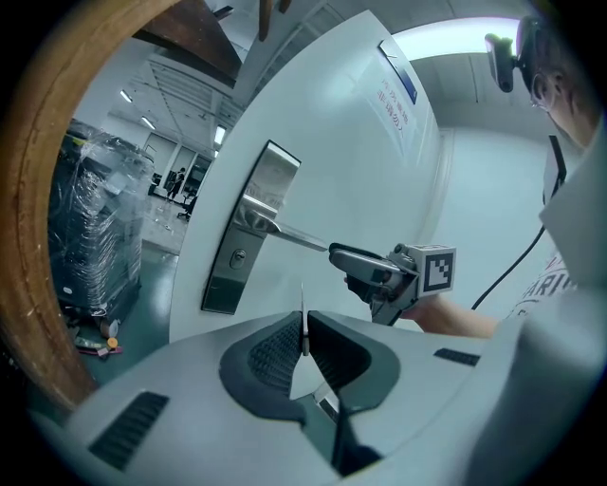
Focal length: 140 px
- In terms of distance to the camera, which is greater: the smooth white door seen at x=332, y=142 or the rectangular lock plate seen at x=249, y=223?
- the smooth white door
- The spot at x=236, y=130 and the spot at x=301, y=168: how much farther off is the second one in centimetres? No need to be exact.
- 8 centimetres
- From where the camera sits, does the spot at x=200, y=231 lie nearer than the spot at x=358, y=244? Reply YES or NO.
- YES
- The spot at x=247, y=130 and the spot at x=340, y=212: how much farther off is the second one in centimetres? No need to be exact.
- 15 centimetres
